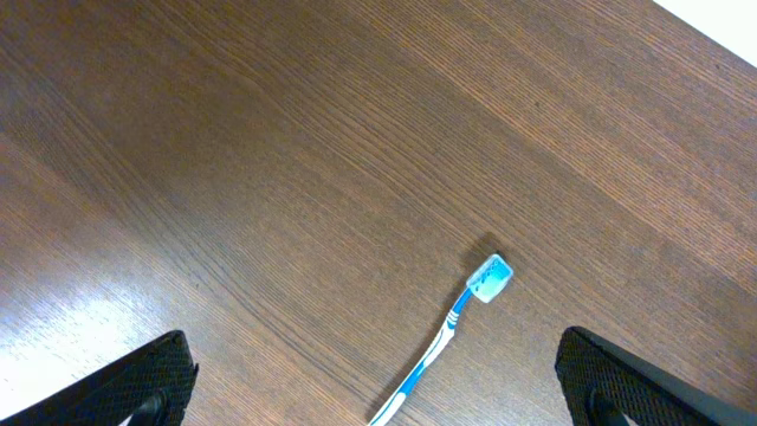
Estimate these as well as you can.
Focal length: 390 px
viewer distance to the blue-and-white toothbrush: 0.31 metres.
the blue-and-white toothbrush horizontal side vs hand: Right.
